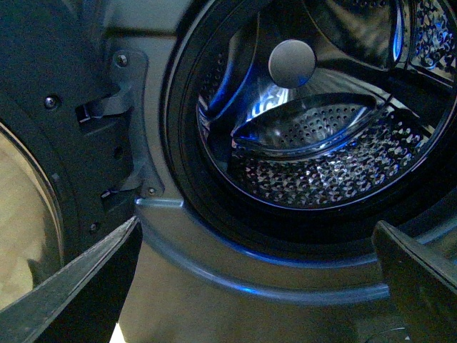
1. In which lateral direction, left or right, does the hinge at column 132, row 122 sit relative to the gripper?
Should be left.
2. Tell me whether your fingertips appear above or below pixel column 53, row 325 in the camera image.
The fingertips appear above pixel column 53, row 325 in the camera image.
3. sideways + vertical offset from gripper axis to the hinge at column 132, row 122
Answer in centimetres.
You'd move 10.5 centimetres left and 2.9 centimetres down.
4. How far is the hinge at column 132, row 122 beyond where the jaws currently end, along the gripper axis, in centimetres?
Approximately 19.3 centimetres.
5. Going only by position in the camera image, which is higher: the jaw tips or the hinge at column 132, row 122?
The hinge at column 132, row 122 is higher in the camera image.
